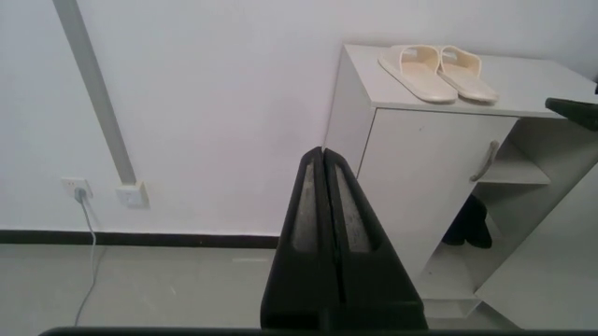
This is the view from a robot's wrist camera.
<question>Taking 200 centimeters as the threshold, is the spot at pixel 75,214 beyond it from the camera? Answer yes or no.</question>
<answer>no</answer>
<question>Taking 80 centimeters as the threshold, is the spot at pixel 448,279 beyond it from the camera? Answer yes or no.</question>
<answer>yes</answer>
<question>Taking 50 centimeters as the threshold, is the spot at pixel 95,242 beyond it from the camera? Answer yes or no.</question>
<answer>yes</answer>
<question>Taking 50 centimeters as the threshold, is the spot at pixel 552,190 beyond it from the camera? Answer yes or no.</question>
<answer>yes</answer>
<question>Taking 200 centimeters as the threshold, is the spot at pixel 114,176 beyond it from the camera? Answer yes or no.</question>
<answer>no</answer>
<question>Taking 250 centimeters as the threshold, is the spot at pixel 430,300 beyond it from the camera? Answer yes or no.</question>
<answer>no</answer>
